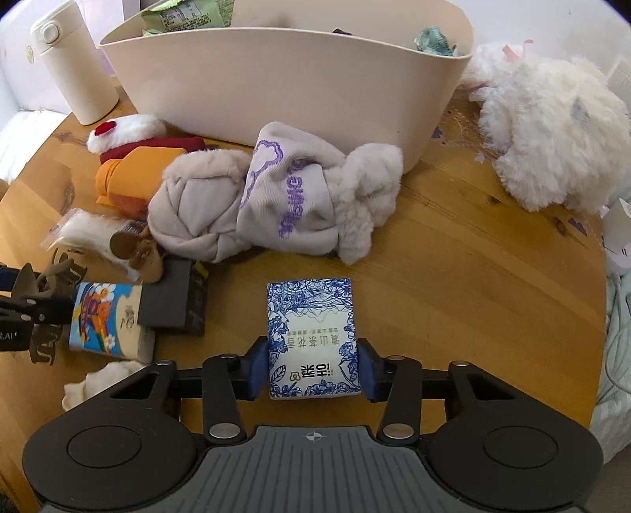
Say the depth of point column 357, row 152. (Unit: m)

0.150m.

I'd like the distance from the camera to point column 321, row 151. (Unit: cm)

13.6cm.

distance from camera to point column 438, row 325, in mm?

172mm.

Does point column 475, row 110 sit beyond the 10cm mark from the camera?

Yes.

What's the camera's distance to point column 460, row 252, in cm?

19.1cm.

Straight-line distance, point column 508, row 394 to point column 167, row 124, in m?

0.281m.

